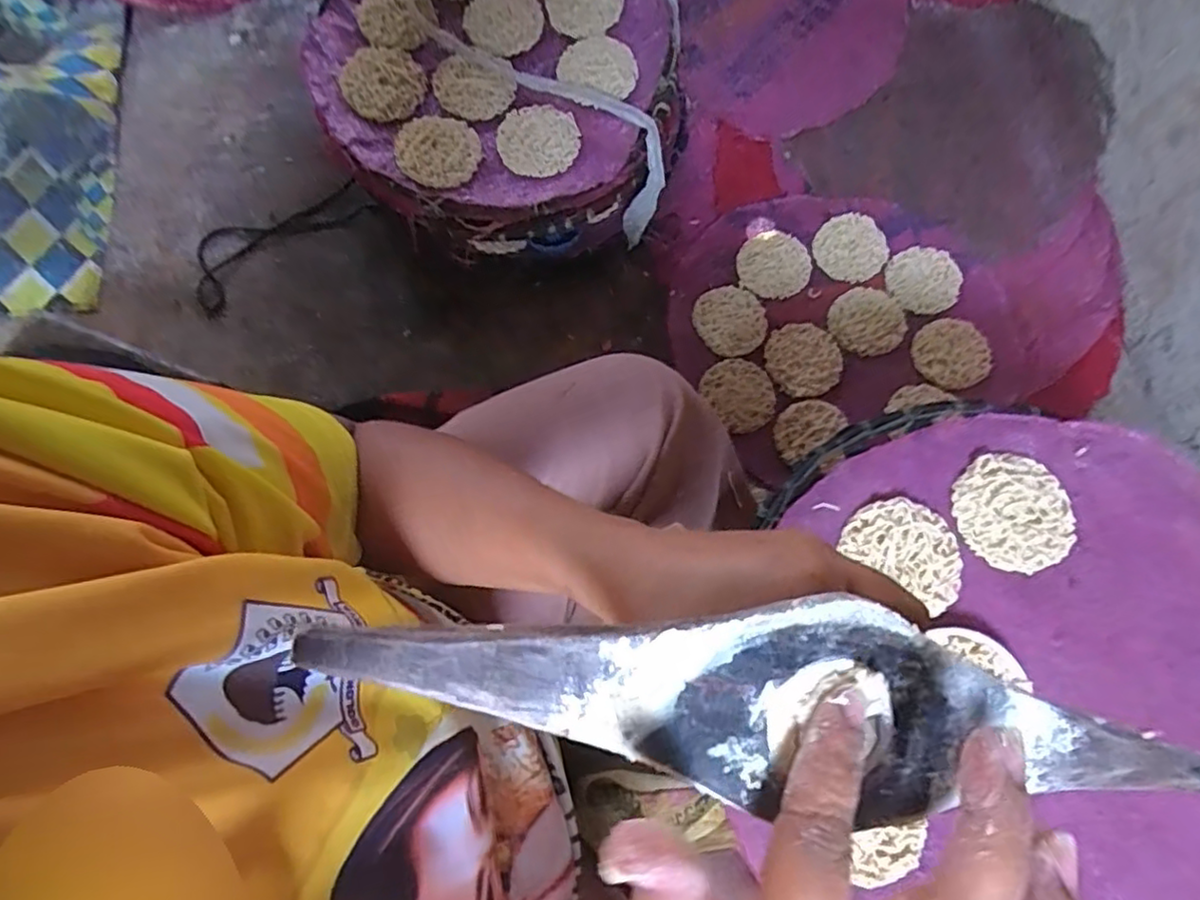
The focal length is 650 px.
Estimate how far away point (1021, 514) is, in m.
0.421
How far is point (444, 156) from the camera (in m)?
0.606
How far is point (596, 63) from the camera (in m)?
0.630
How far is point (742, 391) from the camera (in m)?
0.665
